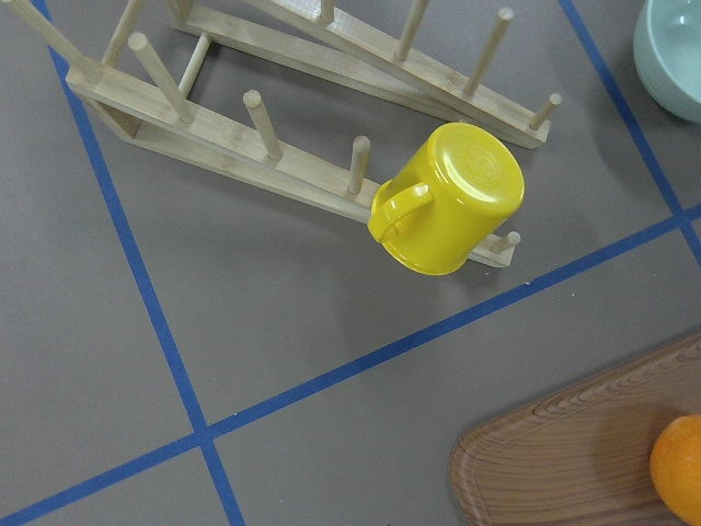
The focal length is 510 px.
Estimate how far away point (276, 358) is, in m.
0.374
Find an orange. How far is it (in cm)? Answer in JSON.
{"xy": [679, 467], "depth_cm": 31.8}
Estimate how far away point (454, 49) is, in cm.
41.3
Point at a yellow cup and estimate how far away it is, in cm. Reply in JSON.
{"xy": [449, 197], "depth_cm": 27.8}
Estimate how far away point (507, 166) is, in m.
0.302
